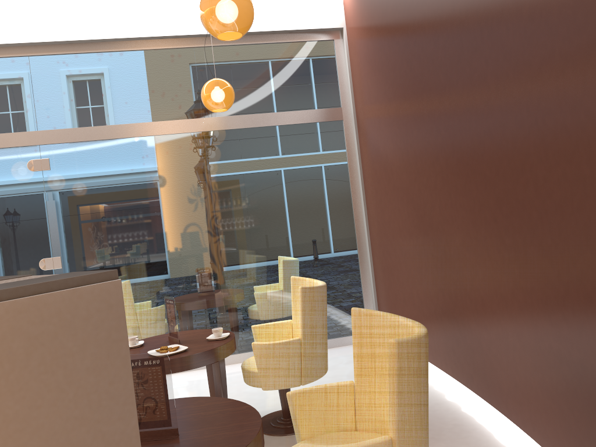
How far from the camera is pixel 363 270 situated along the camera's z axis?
5778mm

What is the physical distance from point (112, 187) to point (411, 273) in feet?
10.2

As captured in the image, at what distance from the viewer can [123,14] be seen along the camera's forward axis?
527 centimetres

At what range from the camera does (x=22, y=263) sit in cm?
515

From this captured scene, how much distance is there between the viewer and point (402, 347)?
1.78 meters

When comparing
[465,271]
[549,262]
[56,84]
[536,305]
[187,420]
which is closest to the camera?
[187,420]

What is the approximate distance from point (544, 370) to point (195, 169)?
12.8 feet

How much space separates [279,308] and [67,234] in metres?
2.31

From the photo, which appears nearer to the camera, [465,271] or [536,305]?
[536,305]

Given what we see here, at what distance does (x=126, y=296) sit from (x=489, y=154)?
389cm

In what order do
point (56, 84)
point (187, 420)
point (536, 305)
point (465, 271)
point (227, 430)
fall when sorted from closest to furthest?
point (227, 430)
point (187, 420)
point (536, 305)
point (465, 271)
point (56, 84)

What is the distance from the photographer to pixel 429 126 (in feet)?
12.8

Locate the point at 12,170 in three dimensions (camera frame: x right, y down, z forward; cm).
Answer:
(-285, -53, 515)

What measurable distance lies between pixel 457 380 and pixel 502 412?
69cm

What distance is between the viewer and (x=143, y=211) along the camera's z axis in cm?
537

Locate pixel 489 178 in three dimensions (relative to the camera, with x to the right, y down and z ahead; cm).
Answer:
(113, -26, 305)

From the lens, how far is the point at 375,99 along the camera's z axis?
5044mm

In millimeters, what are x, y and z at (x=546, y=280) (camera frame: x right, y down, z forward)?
(1205, 278, 2500)

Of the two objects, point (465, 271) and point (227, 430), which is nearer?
point (227, 430)

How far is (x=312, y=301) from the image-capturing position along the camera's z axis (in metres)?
3.48

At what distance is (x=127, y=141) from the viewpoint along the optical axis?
17.5 feet

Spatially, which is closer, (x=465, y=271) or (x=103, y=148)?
(x=465, y=271)

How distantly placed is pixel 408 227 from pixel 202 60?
281 cm
